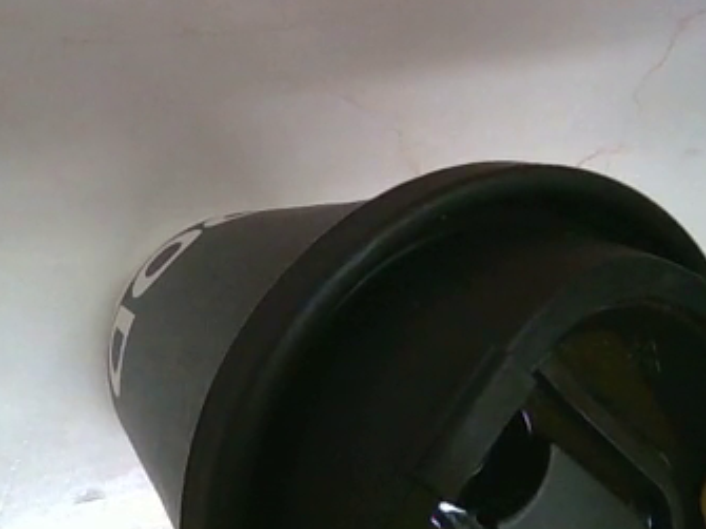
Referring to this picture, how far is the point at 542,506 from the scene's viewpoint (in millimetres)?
95

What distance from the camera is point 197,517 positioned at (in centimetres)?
8.8

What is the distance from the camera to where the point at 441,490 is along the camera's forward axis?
81 millimetres

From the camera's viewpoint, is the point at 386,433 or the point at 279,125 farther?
the point at 279,125

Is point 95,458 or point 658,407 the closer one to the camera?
point 658,407

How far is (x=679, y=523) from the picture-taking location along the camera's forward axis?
0.105m

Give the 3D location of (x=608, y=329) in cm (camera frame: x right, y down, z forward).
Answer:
(3.0, 0.8, 10.0)

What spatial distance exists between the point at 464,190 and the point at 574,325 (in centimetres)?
2.1

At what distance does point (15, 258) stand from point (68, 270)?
1.2cm

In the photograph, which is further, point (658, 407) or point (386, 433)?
point (658, 407)

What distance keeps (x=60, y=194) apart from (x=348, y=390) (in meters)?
0.116

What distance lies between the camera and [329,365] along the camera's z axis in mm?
90

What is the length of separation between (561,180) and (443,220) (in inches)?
0.69

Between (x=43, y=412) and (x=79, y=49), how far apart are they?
8.1 centimetres

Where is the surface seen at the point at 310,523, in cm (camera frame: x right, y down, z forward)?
(-0.4, 2.7, 8.5)

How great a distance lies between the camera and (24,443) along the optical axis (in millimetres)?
182

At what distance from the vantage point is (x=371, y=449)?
0.083m

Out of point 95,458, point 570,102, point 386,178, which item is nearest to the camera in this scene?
point 95,458

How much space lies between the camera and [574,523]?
0.097 metres

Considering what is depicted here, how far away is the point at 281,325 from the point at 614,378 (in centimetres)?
4.1

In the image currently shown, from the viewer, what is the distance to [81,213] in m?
0.182

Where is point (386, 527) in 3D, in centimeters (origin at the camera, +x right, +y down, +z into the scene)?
(0.3, 2.6, 8.0)

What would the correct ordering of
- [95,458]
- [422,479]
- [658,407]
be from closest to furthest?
[422,479] → [658,407] → [95,458]
